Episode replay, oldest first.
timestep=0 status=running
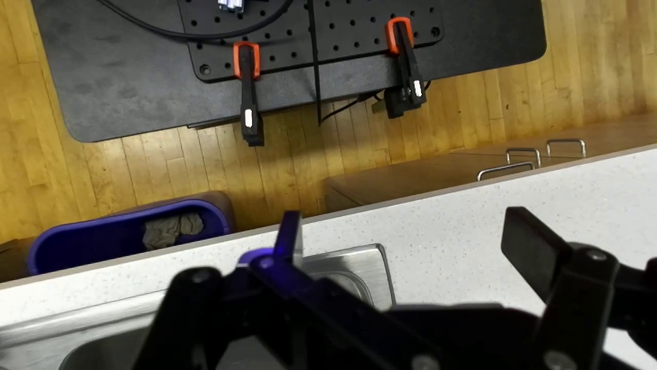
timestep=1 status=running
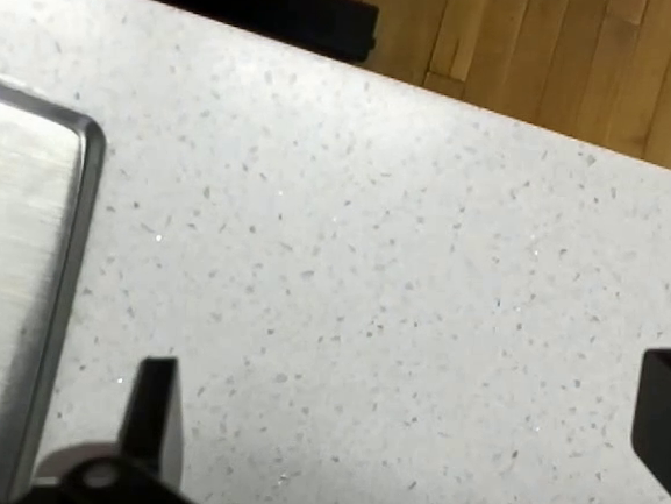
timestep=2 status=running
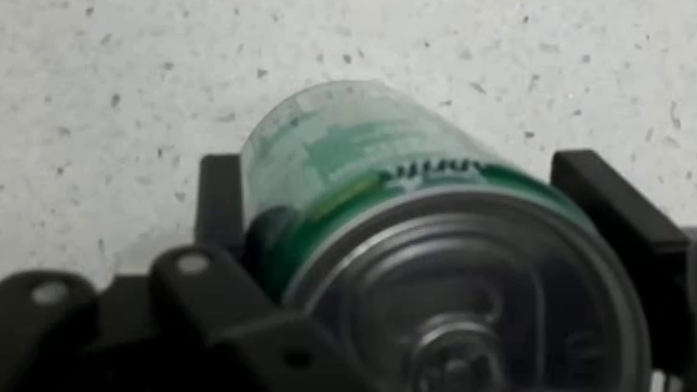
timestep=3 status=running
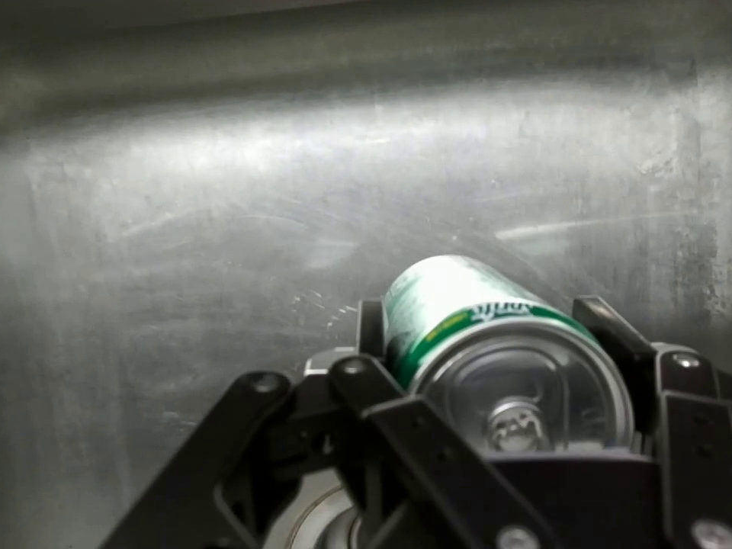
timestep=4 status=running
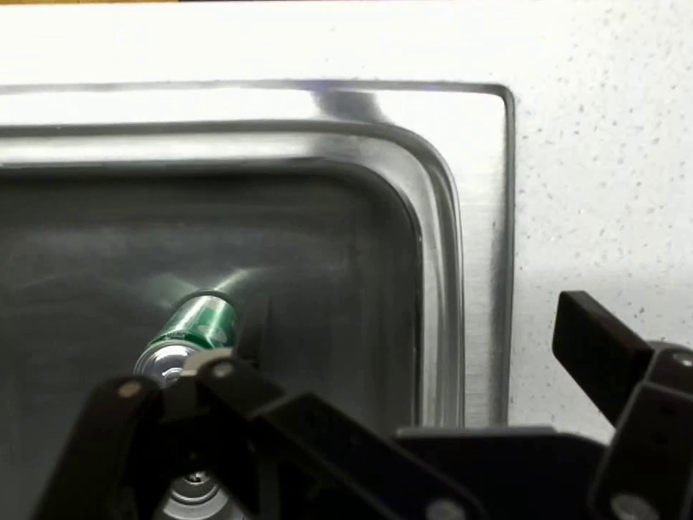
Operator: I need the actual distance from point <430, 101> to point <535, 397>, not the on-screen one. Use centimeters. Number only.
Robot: 18.0
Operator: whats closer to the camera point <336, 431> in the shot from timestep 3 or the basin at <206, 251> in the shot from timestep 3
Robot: point <336, 431> in the shot from timestep 3
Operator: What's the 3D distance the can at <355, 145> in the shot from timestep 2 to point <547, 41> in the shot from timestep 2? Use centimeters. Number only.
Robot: 10.1
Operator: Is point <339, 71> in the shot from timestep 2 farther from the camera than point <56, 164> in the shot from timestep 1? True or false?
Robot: False.
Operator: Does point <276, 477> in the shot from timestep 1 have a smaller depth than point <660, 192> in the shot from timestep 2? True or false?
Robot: False.
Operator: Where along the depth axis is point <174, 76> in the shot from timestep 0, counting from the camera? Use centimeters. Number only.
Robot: 42.4
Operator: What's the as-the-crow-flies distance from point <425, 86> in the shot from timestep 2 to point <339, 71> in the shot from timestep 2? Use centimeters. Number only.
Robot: 2.3
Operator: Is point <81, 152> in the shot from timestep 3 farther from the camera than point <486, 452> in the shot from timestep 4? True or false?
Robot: True.
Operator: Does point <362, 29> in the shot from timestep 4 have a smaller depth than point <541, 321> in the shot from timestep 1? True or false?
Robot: True.
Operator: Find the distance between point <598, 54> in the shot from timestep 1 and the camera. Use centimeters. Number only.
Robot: 125.4
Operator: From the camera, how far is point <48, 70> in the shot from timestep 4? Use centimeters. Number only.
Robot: 26.3
